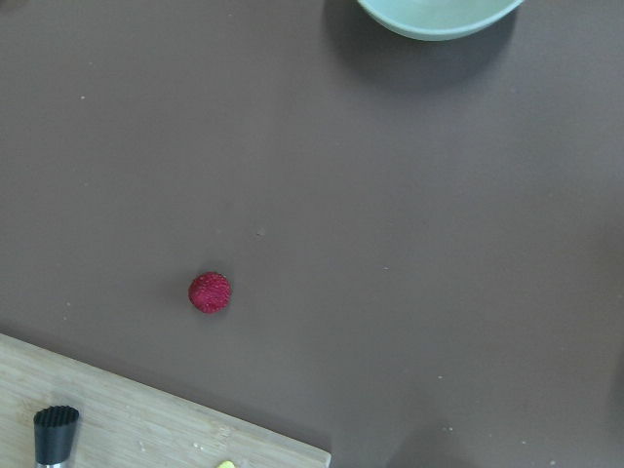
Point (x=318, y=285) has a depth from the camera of 35 cm.
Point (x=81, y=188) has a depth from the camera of 38 cm.
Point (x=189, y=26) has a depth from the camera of 36 cm.
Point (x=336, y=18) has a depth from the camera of 34 cm.
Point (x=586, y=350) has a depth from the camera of 31 cm.
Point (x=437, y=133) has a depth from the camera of 33 cm.
